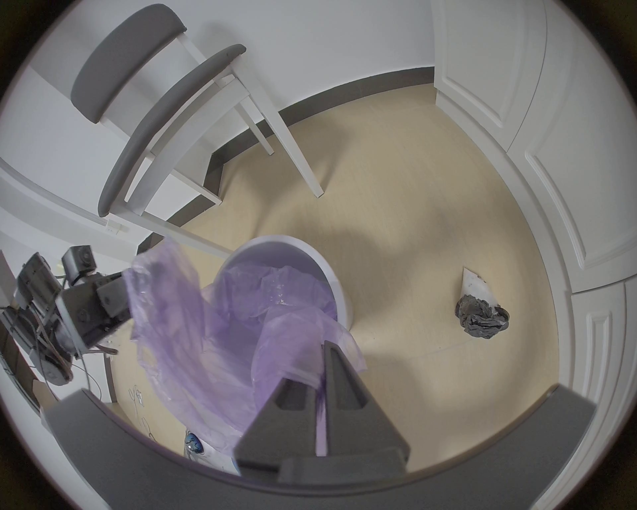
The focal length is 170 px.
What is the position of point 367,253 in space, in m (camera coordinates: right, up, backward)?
(0.124, 0.005, -0.426)

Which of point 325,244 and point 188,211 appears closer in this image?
point 325,244

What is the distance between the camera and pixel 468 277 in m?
0.297

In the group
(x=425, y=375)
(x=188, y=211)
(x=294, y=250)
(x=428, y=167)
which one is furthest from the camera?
(x=188, y=211)

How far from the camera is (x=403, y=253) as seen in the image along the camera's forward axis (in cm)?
39.4

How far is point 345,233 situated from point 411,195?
0.707 feet

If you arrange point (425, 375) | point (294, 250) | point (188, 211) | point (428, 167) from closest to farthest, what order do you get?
point (294, 250) → point (425, 375) → point (428, 167) → point (188, 211)

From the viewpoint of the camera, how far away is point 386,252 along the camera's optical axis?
1.345 feet

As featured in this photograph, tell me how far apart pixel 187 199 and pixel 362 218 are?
0.757 metres

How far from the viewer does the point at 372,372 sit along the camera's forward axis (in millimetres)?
345

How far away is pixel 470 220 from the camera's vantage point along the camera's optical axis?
0.349m

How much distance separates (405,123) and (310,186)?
0.449 m

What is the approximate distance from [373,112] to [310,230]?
570 millimetres

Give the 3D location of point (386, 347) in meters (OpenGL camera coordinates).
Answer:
(0.158, -0.210, -0.352)

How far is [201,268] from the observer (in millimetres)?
646

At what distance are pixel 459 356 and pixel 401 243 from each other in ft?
1.006

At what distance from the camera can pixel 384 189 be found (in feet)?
1.492

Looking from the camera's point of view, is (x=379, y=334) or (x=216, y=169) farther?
(x=216, y=169)

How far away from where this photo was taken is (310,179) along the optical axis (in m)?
0.452

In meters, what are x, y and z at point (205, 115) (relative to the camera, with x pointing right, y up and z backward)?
(-0.185, 0.232, -0.201)

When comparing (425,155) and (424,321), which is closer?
(424,321)

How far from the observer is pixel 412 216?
1.339 ft

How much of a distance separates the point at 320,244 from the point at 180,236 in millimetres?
363
